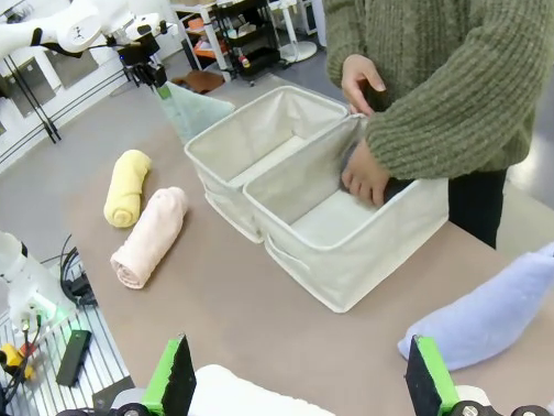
**Question:** Which of the spot at (144, 18) or the spot at (377, 264) is the shorter distance from the camera? Answer in a sentence.
**Answer:** When the spot at (144, 18) and the spot at (377, 264) are compared by distance to the camera, the closer is the spot at (377, 264).

**Question:** Which of the spot at (354, 63) or the spot at (113, 78) is the shorter distance from the camera? Answer in a sentence.
**Answer:** When the spot at (354, 63) and the spot at (113, 78) are compared by distance to the camera, the closer is the spot at (354, 63).

**Question:** Which of the spot at (251, 55) or the spot at (136, 287) is the shorter distance from the camera? Answer in a sentence.
**Answer:** When the spot at (251, 55) and the spot at (136, 287) are compared by distance to the camera, the closer is the spot at (136, 287).

